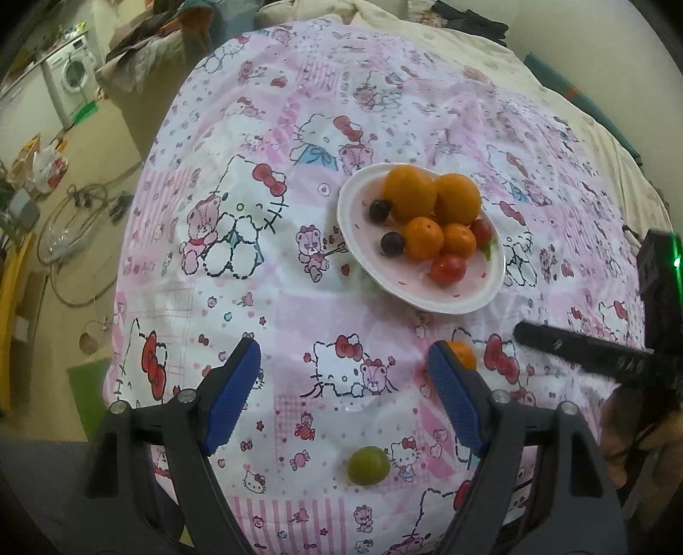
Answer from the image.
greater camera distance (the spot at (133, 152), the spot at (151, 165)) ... The spot at (133, 152)
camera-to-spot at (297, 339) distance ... 20.0 cm
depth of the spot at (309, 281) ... 22.4 cm
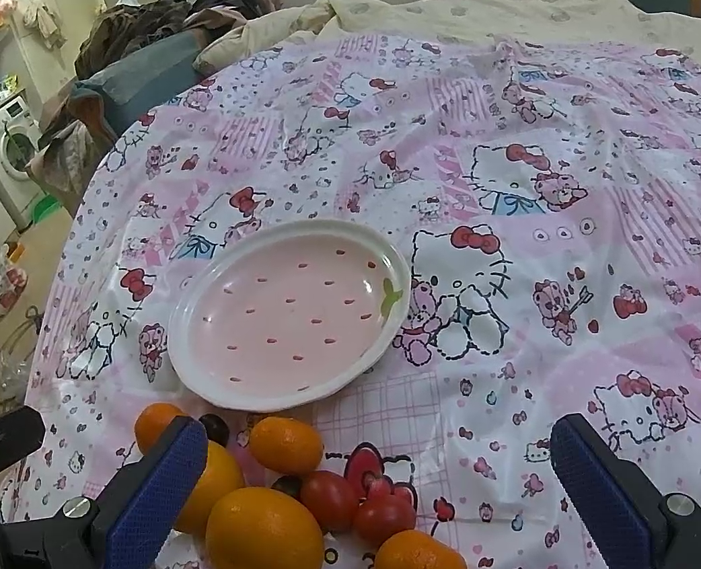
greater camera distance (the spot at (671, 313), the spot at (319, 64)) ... The spot at (319, 64)
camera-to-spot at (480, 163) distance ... 42.9 cm
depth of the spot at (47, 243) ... 178.0 cm
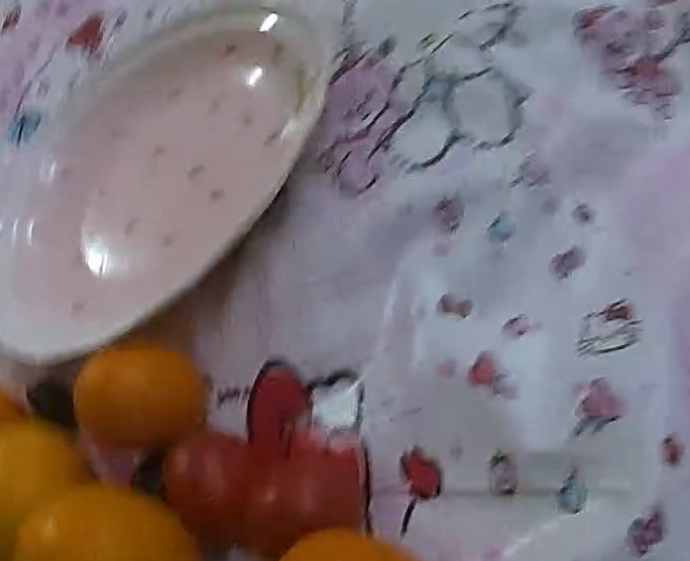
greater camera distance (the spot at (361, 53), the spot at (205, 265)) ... The spot at (361, 53)
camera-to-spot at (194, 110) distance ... 30.3 cm
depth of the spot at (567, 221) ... 17.7 cm
